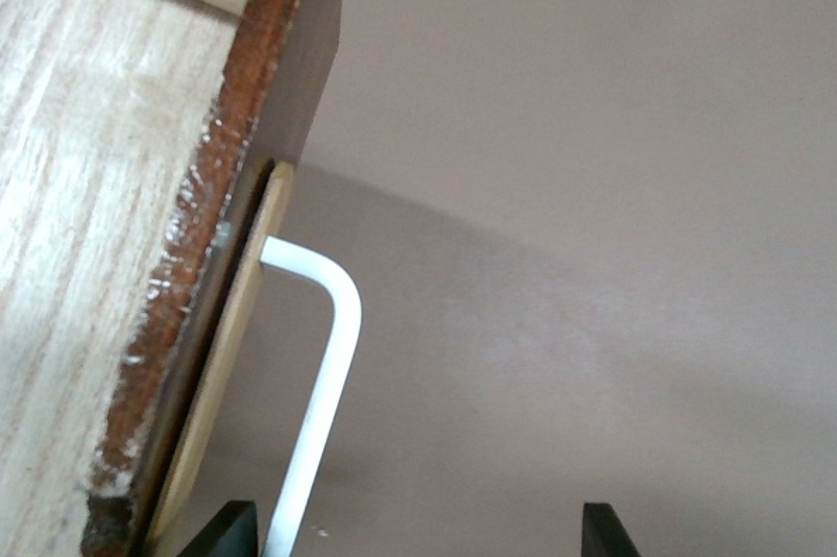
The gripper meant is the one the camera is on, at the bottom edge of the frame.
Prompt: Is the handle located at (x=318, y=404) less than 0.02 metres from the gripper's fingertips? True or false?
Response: false

